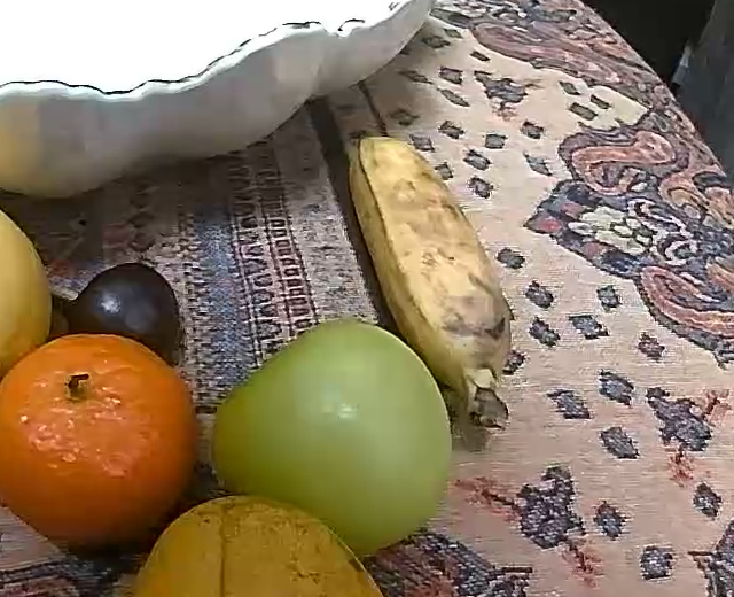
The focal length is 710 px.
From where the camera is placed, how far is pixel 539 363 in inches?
7.59

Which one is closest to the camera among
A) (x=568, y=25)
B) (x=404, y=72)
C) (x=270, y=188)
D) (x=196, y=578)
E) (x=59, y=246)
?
(x=196, y=578)

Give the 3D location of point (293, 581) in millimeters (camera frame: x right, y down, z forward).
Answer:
(-10, 41, 97)

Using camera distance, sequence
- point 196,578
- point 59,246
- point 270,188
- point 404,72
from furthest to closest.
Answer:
point 404,72
point 270,188
point 59,246
point 196,578

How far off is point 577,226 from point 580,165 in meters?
0.03

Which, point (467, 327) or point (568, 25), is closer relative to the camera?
point (467, 327)

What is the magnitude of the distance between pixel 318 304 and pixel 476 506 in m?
0.07

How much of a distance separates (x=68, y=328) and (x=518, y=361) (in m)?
0.12

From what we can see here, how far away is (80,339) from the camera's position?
5.67 inches

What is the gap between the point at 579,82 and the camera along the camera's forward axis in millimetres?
296

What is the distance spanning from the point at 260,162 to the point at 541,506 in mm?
143

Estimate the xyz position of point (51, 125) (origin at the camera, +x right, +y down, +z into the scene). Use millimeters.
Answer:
(-71, -44, 152)

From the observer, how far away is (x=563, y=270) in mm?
218

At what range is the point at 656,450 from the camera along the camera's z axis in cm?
17.9

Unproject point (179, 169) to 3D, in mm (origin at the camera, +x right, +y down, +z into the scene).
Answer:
(-61, -45, 231)

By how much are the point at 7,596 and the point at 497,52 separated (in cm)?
28.2

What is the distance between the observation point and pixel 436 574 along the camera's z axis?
151 millimetres

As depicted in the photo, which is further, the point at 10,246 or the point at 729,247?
the point at 729,247

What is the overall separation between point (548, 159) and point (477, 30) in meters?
0.10

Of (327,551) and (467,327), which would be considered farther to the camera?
(467,327)

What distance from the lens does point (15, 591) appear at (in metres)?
0.14

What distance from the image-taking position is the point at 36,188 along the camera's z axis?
0.574ft

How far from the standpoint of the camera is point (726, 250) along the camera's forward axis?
24.1 cm
